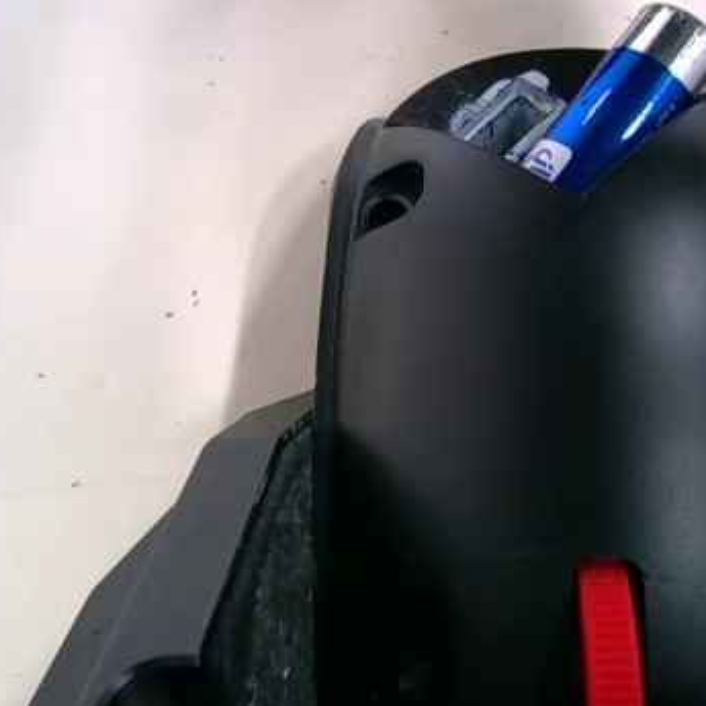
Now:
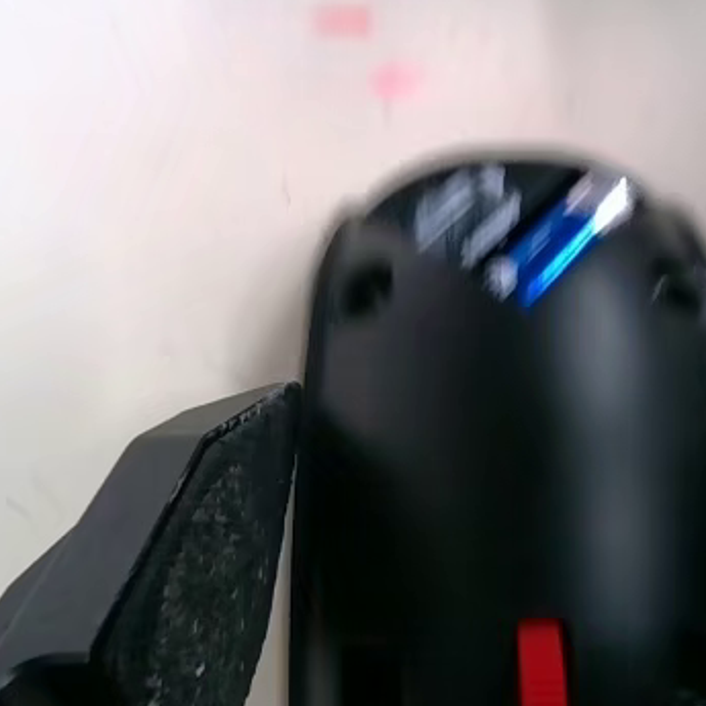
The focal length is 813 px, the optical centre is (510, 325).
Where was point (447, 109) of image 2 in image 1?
out of view
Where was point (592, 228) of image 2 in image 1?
moved
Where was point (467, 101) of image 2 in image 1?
out of view
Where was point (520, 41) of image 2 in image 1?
out of view
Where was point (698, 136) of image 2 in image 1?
out of view
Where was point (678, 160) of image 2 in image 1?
out of view
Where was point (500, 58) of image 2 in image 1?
out of view
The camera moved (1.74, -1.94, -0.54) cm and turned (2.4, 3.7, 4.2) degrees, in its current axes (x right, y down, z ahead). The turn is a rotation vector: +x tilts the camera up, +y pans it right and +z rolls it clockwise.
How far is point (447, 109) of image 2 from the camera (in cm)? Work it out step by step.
Match in image 1: out of view, so can't triangulate
Depth ~ 15.8 cm
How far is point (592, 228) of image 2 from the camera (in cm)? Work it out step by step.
Match in image 1: it moved, so can't triangulate
Depth ~ 11.4 cm
